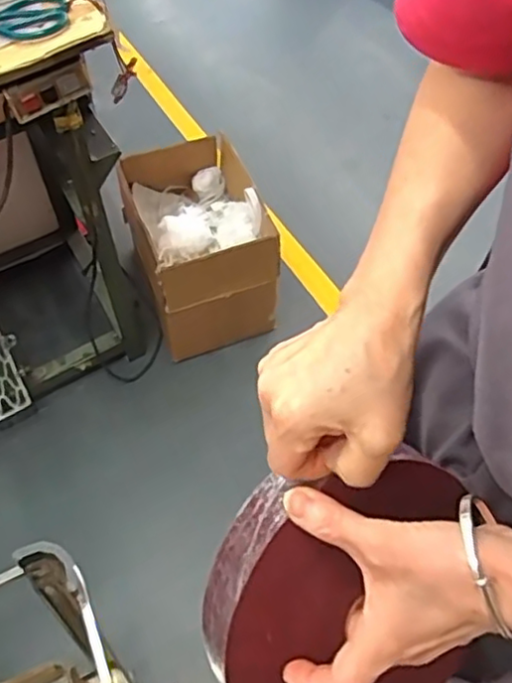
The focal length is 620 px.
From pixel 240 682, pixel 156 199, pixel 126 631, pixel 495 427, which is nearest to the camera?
pixel 495 427

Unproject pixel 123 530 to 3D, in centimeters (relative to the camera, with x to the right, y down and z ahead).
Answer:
(-26.9, 36.8, 129.8)

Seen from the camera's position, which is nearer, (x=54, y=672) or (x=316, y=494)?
(x=316, y=494)

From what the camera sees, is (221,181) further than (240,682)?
Yes

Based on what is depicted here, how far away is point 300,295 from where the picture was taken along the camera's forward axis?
1464 mm

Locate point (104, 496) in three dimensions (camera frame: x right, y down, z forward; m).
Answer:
(-0.313, 0.310, 1.315)

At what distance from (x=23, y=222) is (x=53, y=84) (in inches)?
29.33

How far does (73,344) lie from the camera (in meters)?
1.351

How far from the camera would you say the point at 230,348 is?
144.7cm

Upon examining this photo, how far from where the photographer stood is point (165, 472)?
1.367 meters

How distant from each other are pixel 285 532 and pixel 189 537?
3.341ft

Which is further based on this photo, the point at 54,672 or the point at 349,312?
the point at 54,672

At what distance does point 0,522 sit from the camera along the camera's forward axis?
4.028ft

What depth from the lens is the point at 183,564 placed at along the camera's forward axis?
128.1cm

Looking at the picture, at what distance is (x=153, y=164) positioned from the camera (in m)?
1.402

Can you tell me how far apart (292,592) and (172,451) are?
41.33 inches

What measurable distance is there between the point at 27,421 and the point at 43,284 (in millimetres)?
375

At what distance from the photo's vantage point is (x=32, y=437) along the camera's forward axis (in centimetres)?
133.3

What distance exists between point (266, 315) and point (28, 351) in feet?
1.723

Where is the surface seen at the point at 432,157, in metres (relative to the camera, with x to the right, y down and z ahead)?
(0.098, -0.104, 0.347)

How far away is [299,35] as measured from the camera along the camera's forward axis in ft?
7.503

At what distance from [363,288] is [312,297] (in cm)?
108.7

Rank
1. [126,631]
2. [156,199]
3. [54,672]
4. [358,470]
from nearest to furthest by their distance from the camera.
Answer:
[358,470] < [54,672] < [126,631] < [156,199]
